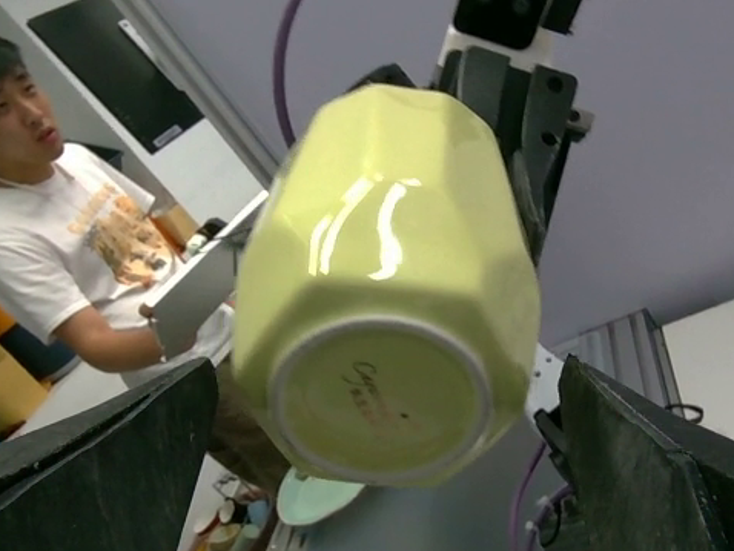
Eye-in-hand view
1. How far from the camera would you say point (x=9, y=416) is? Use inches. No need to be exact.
84 in
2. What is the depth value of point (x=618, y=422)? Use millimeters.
103 mm
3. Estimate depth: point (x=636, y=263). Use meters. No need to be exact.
0.74 m
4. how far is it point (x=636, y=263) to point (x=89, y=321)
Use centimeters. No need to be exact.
102 cm
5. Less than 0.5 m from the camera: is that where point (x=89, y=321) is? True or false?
False
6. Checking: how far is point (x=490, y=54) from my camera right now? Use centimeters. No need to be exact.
27 cm
